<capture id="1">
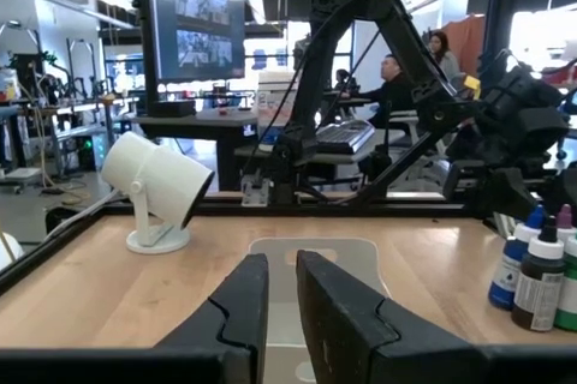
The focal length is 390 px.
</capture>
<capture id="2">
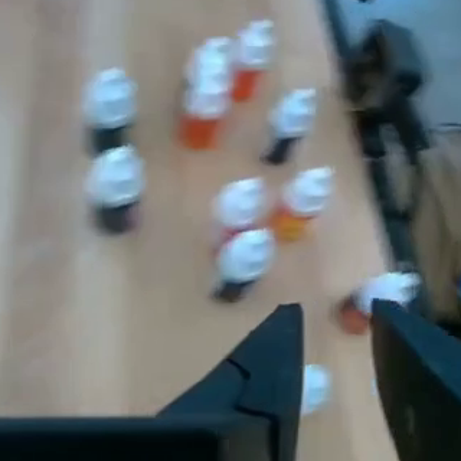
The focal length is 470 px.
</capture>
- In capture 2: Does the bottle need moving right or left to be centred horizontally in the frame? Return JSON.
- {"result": "left"}
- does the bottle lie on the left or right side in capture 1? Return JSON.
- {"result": "right"}
